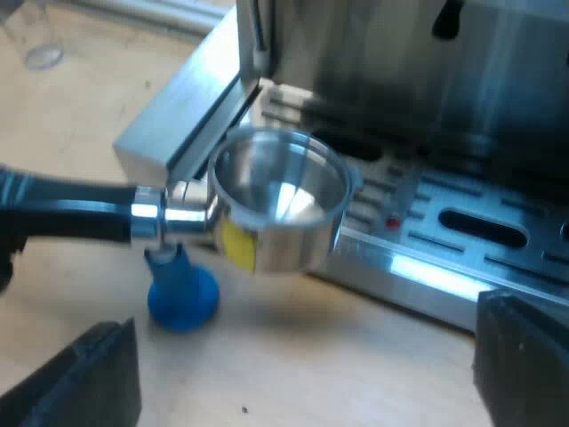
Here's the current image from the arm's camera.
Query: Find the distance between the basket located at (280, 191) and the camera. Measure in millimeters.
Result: 255 millimeters
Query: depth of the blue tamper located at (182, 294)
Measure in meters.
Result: 0.373 meters
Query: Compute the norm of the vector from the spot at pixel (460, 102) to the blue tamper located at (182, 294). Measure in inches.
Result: 9.3 inches
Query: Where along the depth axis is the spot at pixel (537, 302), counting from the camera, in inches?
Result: 12.6 inches
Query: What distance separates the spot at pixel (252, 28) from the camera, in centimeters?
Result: 40.6 centimeters
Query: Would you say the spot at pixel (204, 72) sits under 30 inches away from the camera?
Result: yes
